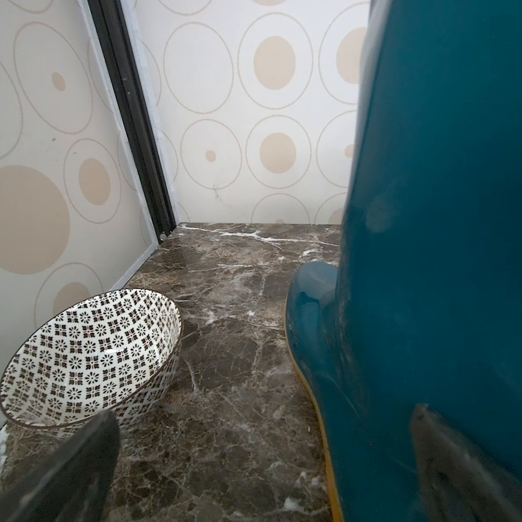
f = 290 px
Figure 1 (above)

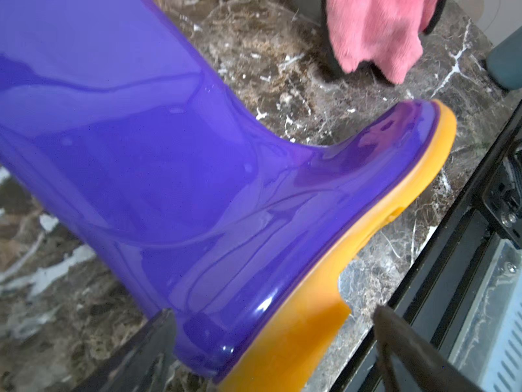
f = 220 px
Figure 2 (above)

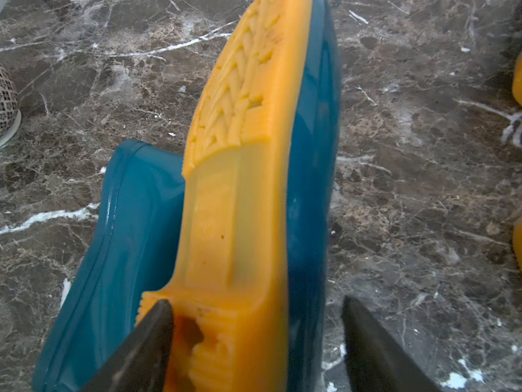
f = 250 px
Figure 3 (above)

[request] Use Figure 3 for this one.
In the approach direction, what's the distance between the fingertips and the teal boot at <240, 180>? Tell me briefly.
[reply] The teal boot at <240, 180>: 1.2 centimeters.
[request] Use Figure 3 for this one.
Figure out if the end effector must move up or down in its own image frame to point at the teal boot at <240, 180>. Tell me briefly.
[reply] Shift up.
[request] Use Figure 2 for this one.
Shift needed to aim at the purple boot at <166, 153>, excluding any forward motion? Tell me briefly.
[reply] You'd go 7.4 centimeters left and 4.4 centimeters up.
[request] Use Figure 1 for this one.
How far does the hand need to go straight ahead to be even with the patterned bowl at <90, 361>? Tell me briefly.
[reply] It's 12.2 centimeters.
